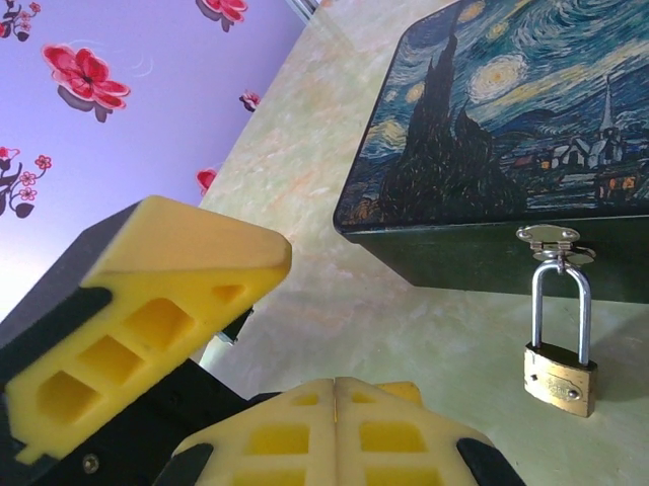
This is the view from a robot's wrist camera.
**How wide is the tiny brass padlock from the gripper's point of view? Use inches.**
1.0

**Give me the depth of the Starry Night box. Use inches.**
7.3

